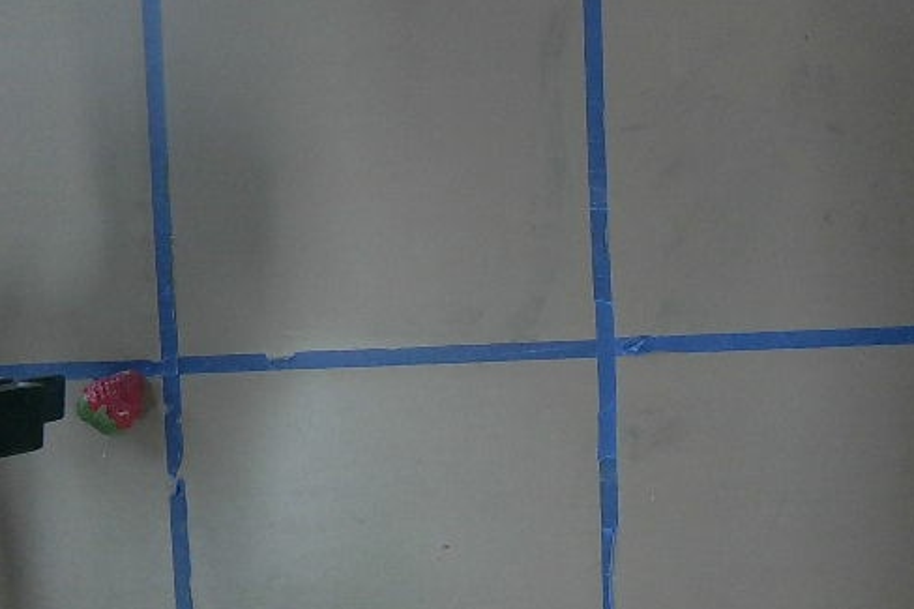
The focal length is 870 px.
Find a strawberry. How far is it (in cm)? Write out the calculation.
Location: (113, 400)
Endpoints: (105, 377), (121, 429)
Apparent size = √((121 − 105)² + (429 − 377)²) = 54 px
True size ≈ 2.9 cm
Depth = focal length × true size ÷ apparent size = 870 × 2.9 ÷ 54 = 46.7 cm
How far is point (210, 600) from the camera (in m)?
0.49
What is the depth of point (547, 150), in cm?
47.6
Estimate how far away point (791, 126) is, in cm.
47.3
